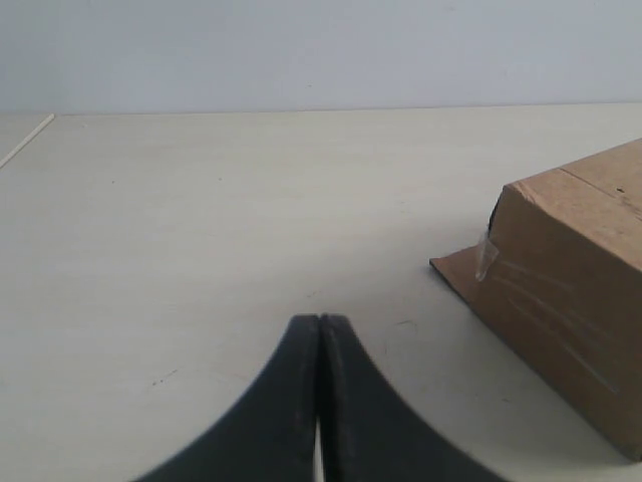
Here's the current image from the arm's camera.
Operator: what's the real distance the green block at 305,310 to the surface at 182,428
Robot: Not found
